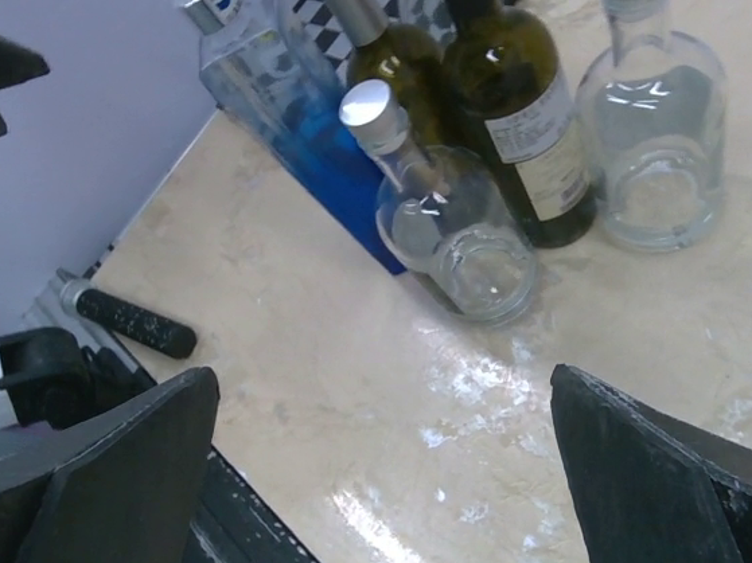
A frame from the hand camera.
Query: Sideways adjustment for the label at (536, 136)? Round it.
Result: 0.10m to the right
Query: Measure the sideways offset of the wine bottle at (499, 59) from the jaws. Round it.
Result: 0.07m to the right
Query: how far till the fingertips are even with the blue bottle at (269, 79)
Round it.
Result: 0.27m
Query: Report fingertip-to-silver cap at (373, 116) range. Round it.
Result: 0.22m
Query: Relative to the hand, does the blue bottle at (269, 79) fall on the left or right?
Result: Left
Query: How far is the wine bottle at (499, 59) from me, looking through this camera? Round it.
Result: 0.34m
Query: Is the gripper going to be short of the label at (536, 136) even after moving 0.17m in the direction it points?
Result: Yes
